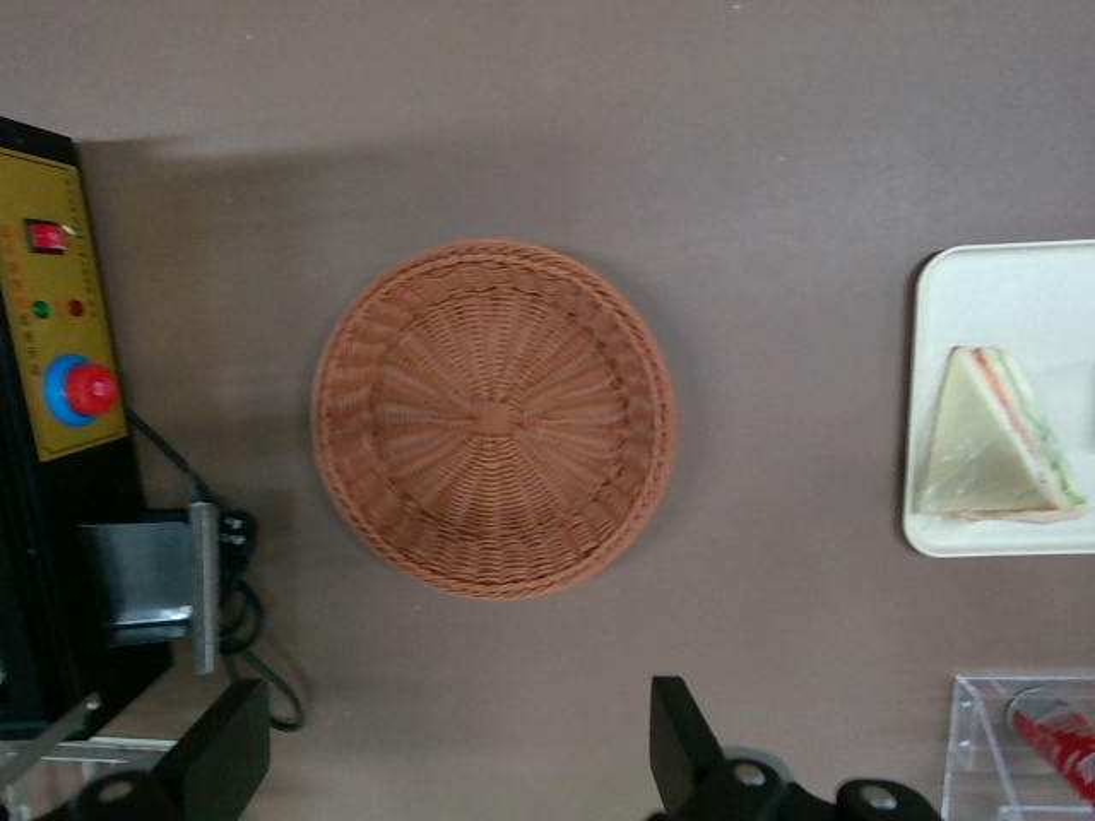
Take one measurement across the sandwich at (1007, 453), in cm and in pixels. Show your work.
Real span: about 12.0 cm
Edges: (995, 518), (1022, 379)
Apparent span = sqrt((1022 - 995)^2 + (518 - 379)^2) = 142 px
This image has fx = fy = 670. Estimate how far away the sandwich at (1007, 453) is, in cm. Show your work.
Depth = focal length * real span / apparent span = 670 * 12.0 / 142 = 56.6 cm
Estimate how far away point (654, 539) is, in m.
0.59
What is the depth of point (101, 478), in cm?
55.5
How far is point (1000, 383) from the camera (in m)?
0.55
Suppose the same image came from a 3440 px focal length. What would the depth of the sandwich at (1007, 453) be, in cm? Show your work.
Depth = focal length * real span / apparent span = 3440 * 12.0 / 142 = 290.7 cm
